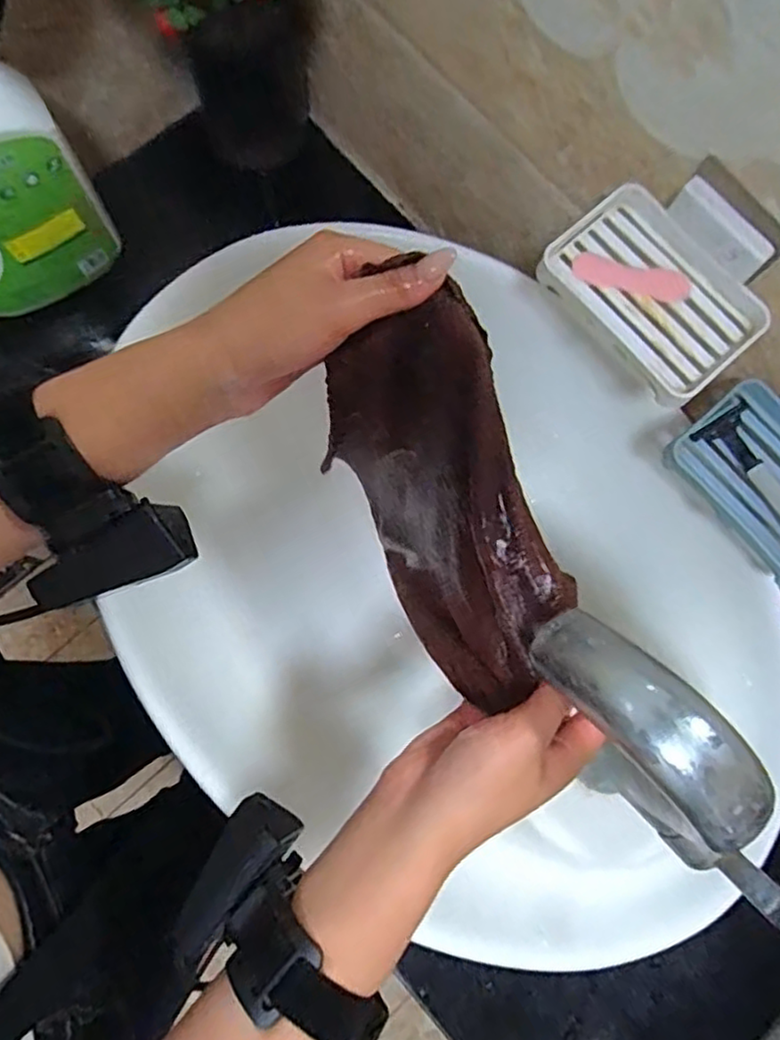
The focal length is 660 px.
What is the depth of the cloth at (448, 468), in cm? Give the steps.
Endpoints: (343, 342), (539, 685)
Actual size ≈ 23.6 cm
Size in the image = √((539 - 343)² + (685 - 342)²) = 395 px
Depth = focal length × actual size / size in the image = 660 × 23.6 / 395 = 39.4 cm
